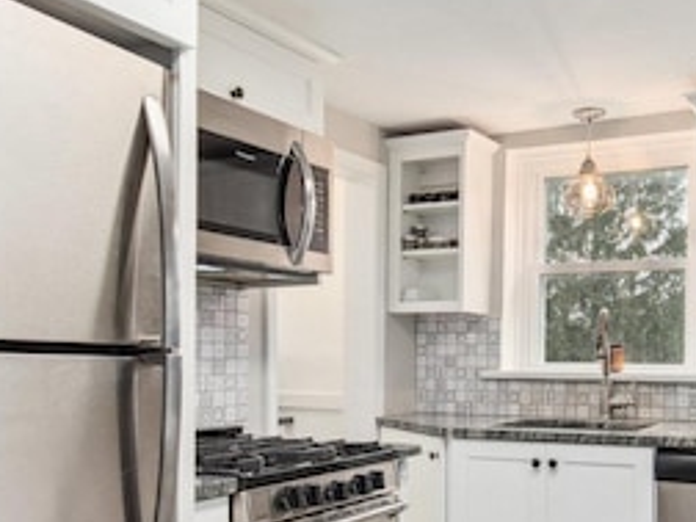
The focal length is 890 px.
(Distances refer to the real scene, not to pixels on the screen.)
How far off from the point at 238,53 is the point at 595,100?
1530mm

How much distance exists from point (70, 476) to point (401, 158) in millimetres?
2795

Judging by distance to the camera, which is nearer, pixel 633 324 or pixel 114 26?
pixel 114 26

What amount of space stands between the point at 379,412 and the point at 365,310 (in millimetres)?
465

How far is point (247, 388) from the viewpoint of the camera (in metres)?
3.14

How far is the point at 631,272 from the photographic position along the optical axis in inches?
149

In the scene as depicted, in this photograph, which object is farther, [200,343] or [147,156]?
[200,343]

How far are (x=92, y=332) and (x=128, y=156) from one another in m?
0.32

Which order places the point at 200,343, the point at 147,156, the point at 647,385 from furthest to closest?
the point at 647,385
the point at 200,343
the point at 147,156

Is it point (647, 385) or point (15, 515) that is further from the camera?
point (647, 385)

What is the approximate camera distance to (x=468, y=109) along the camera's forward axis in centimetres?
377

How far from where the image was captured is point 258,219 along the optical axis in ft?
8.38

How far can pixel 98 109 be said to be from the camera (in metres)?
1.63

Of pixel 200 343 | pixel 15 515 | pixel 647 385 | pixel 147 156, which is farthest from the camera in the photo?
pixel 647 385

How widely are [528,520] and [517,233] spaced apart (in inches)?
58.0

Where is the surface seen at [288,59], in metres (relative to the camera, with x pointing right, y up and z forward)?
(-0.17, 0.64, 2.99)

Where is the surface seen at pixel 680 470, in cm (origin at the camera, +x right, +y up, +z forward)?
(110, -69, 277)

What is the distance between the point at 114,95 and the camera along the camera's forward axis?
1657mm

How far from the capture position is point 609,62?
10.2 ft

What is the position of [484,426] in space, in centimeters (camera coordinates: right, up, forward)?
(52, -62, 327)

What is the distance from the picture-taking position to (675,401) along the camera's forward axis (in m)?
3.51

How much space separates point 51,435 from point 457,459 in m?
2.03

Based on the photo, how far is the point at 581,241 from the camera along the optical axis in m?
3.95
